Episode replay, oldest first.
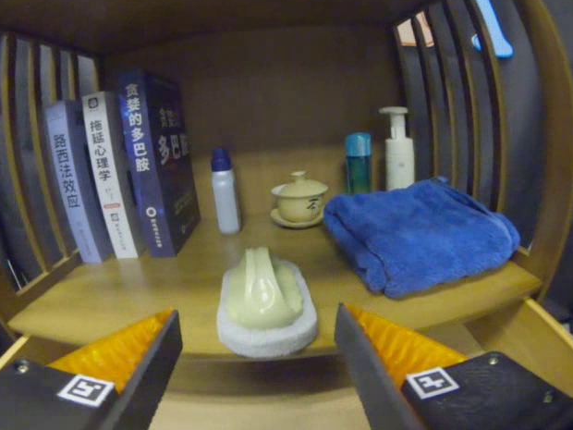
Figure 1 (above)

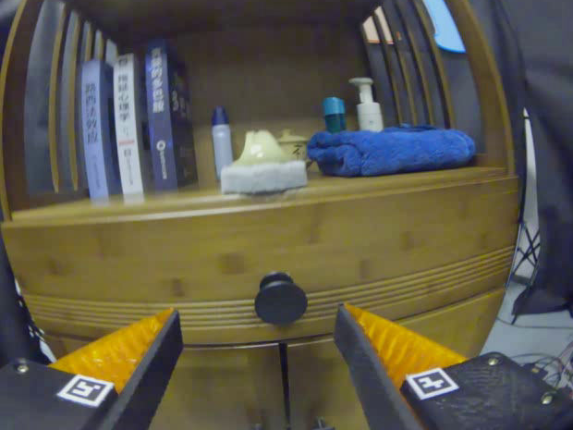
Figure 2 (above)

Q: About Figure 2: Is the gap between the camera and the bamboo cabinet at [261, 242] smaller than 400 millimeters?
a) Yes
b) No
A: a
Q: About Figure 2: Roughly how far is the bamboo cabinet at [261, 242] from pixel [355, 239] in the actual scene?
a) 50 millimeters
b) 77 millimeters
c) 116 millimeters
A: b
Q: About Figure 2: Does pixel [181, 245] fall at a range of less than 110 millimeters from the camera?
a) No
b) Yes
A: a
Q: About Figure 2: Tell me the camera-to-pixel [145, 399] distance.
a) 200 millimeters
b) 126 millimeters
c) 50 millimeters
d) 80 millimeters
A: d
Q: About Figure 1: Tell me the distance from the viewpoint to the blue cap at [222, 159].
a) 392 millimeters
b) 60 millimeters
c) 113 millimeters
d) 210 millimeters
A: a
